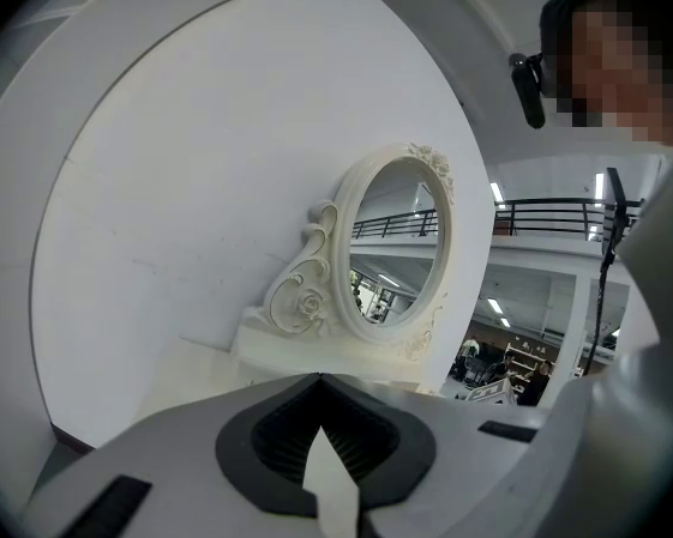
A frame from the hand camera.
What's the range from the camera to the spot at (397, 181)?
About 0.544 m
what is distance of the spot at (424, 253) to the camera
About 0.657 m
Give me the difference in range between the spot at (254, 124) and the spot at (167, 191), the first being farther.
About 0.067 m
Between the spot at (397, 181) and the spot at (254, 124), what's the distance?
About 0.437 m
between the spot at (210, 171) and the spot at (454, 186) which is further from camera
The spot at (454, 186)
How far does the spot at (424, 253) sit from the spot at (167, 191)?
About 0.788 m
